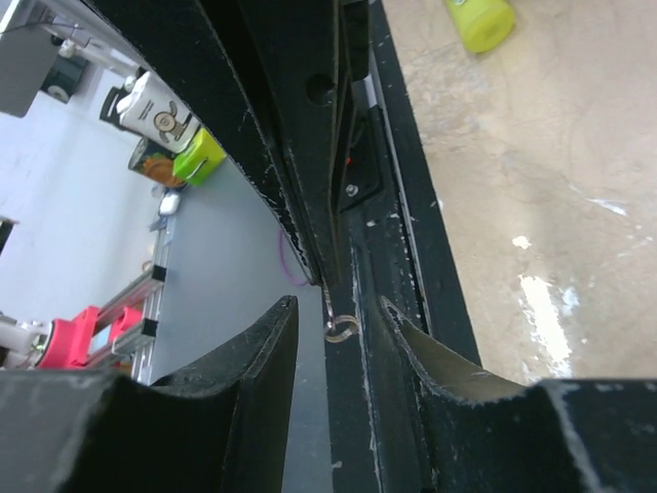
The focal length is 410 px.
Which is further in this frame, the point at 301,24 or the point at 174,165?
the point at 174,165

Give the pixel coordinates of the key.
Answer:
[341, 327]

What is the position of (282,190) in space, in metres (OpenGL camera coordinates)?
(-0.017, 0.020, -0.129)

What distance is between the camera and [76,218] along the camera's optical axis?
87.66 inches

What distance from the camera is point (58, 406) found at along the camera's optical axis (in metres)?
0.032

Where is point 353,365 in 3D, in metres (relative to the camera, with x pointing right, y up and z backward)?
(0.016, -0.104, -0.374)

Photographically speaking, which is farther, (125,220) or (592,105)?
(125,220)

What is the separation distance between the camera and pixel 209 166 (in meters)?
0.768

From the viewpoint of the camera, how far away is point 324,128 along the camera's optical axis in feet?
0.382

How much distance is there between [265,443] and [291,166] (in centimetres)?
7.8

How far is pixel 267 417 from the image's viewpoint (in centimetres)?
8.3

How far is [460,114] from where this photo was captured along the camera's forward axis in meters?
0.399

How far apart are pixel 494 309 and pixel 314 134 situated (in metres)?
0.242

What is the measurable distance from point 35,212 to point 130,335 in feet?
6.222

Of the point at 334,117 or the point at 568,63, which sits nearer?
the point at 334,117

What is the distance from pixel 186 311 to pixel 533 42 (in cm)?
58.7

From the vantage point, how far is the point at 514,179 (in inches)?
13.09

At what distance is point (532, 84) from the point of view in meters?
0.352
